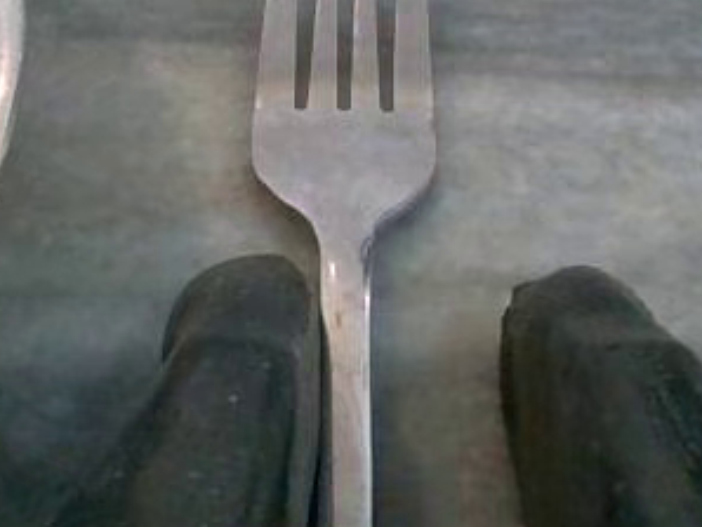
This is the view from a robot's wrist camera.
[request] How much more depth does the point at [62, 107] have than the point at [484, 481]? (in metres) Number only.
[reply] 0.024
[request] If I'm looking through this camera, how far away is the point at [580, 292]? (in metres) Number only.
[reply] 0.102
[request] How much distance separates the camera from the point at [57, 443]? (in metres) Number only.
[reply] 0.087
